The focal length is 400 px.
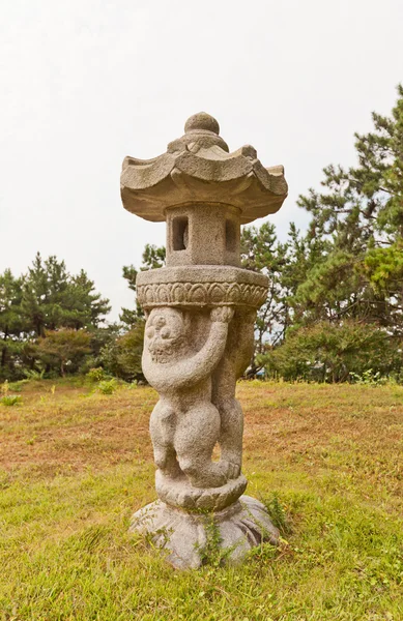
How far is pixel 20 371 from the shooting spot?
18.3 m

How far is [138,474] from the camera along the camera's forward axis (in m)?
4.01

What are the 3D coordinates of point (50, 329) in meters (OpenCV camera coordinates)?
(-7.26, 0.92, 19.23)

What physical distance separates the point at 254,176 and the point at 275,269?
1422 cm

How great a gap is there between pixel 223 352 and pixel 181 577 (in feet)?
4.33

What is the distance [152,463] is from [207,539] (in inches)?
80.8

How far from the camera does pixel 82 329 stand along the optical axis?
59.1 feet

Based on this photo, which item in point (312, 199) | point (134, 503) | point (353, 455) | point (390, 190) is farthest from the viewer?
point (312, 199)

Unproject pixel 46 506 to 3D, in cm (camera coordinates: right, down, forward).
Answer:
(-130, 164, 334)

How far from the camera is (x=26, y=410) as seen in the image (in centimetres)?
732

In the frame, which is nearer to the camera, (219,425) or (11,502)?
(219,425)

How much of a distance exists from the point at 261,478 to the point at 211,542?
1481mm

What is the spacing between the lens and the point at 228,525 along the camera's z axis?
2648 millimetres

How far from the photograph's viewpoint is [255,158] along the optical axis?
8.45ft

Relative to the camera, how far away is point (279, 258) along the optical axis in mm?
16375

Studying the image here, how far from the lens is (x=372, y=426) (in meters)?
5.48

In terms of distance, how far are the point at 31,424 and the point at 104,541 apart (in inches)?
157

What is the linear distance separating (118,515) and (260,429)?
309 cm

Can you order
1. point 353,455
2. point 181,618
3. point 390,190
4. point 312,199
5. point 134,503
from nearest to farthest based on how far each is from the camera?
1. point 181,618
2. point 134,503
3. point 353,455
4. point 390,190
5. point 312,199

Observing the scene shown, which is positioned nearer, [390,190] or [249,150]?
[249,150]

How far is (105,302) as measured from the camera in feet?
70.1

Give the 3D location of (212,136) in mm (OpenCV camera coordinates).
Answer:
(81, -1234, 2834)
